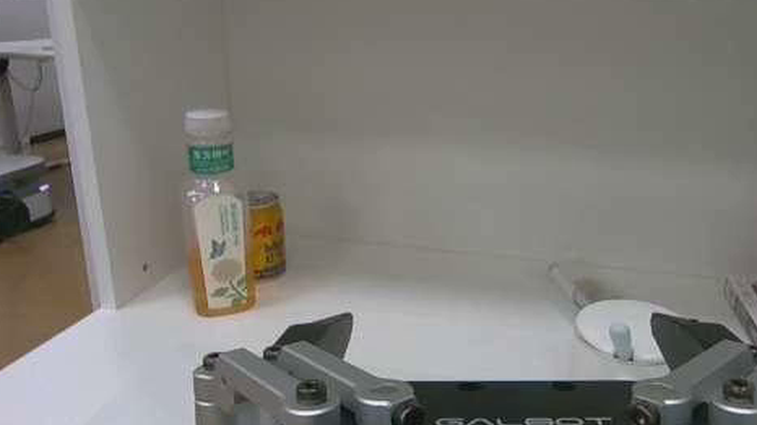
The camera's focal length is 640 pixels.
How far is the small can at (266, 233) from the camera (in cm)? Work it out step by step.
Actual size ≈ 9.8 cm
Edges: (264, 191), (270, 277)
Size in the image = √((270 - 264)² + (277 - 191)²) = 86 px
Distance = focal length × actual size / size in the image = 640 × 9.8 / 86 = 72.9 cm
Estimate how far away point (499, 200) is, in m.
0.787
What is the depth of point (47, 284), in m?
2.323
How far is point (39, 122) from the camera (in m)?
4.175
